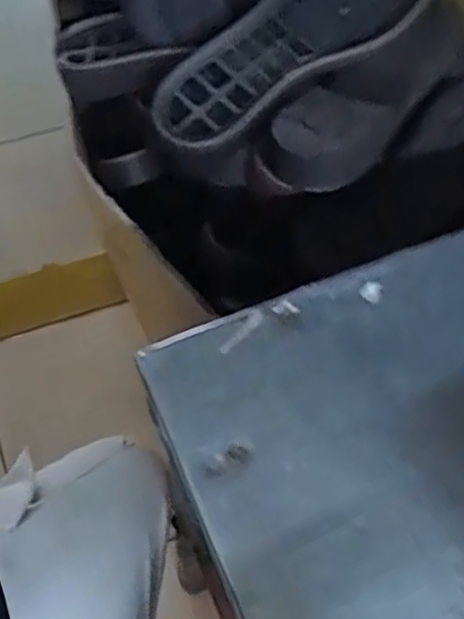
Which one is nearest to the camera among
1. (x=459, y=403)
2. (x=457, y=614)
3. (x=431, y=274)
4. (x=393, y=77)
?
(x=457, y=614)

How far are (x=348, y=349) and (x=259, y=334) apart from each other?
0.046m

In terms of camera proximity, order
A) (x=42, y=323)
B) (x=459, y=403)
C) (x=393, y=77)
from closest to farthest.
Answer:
(x=459, y=403), (x=393, y=77), (x=42, y=323)

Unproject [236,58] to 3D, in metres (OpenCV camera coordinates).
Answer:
(0.003, -0.209, 0.597)

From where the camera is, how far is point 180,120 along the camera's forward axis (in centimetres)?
56.5

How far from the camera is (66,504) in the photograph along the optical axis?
1.564ft

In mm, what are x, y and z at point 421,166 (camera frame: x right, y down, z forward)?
(156, -116, 581)

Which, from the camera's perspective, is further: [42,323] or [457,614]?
[42,323]

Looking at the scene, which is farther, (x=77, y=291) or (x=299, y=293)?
(x=77, y=291)

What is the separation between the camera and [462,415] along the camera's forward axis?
1.123ft

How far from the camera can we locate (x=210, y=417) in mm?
329

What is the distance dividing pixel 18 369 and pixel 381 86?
75.0 cm

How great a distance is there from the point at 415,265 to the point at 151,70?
351 millimetres

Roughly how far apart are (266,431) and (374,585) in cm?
8.6

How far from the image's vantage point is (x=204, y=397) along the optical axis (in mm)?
335

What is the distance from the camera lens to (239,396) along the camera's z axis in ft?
1.103

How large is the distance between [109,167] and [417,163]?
1.052 ft

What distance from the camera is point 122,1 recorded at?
621mm

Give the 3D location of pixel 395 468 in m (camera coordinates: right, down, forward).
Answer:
(0.078, 0.076, 0.324)

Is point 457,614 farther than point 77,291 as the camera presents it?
No

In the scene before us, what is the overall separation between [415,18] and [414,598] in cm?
48.0

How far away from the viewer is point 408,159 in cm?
57.8

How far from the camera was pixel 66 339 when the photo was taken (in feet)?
3.668
